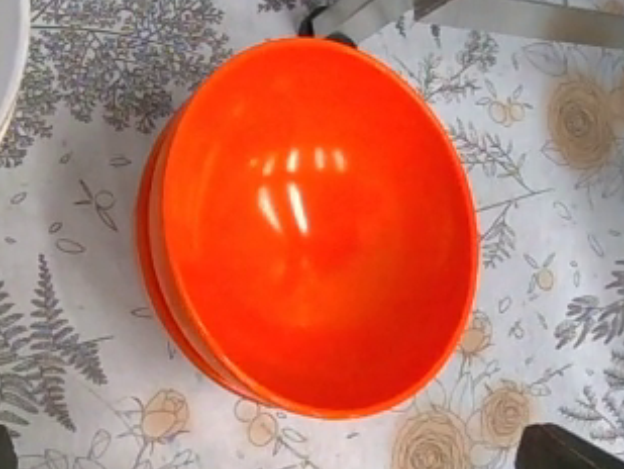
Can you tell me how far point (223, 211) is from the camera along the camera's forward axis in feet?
0.874

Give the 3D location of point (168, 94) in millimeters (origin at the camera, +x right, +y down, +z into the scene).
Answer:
(-53, -51, 324)

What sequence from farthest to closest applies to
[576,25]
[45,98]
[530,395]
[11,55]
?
[530,395], [576,25], [45,98], [11,55]

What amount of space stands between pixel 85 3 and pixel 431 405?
0.672ft

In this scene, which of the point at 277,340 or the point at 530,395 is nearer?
the point at 277,340

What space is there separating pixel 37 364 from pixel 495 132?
22.0 cm

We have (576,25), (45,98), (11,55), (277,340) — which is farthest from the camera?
(576,25)

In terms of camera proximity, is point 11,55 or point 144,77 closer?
point 11,55

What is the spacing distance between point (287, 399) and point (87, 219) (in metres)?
0.110

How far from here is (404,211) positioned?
291 mm

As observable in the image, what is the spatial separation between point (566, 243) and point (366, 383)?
17.6 centimetres

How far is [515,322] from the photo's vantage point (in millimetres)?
383

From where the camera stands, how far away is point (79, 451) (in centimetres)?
29.1

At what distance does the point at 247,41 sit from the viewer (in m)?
0.341

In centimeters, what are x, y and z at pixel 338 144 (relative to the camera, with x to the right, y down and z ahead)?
(0.8, -2.8, 28.0)

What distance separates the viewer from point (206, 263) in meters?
0.261

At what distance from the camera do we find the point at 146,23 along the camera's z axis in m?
0.323

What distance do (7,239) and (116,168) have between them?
4.6 centimetres

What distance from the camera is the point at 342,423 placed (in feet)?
1.110

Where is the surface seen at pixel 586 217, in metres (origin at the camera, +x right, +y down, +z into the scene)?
(0.127, -0.007, 0.409)

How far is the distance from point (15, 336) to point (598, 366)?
260 millimetres

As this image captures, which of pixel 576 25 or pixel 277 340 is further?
pixel 576 25

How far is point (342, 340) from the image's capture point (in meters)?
0.276
